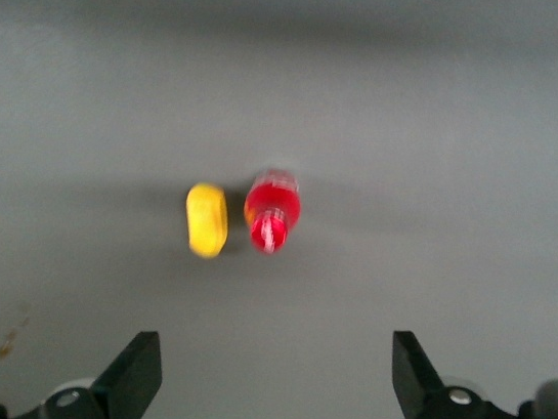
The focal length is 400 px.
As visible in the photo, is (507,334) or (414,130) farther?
(507,334)

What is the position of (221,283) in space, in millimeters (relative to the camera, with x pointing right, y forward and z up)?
(-70, 489, -90)

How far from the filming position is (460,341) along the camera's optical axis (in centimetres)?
50.7

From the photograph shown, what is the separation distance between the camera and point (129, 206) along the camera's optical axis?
466 mm

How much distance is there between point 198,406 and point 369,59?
48.5cm

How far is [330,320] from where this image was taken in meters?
0.500

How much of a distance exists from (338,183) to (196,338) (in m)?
0.265

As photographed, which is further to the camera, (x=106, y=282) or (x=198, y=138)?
(x=106, y=282)

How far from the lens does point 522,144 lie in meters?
0.445

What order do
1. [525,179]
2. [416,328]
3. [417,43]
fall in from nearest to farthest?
[417,43], [525,179], [416,328]

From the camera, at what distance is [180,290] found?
491 millimetres

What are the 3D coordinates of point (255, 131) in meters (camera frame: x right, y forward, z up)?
(-0.026, 0.445, 0.088)

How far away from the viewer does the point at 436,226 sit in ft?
1.540

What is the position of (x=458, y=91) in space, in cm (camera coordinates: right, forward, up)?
(20.2, 43.2, 13.3)

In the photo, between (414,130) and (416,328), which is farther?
(416,328)

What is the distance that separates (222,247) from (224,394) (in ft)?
0.677

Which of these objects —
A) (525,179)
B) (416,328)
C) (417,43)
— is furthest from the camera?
(416,328)

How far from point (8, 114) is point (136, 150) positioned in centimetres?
14.3

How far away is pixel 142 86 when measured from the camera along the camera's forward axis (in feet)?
1.424

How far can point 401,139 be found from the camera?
0.445 metres

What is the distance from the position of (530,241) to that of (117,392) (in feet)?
1.670

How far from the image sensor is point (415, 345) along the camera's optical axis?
0.120 metres

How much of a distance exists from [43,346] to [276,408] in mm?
310
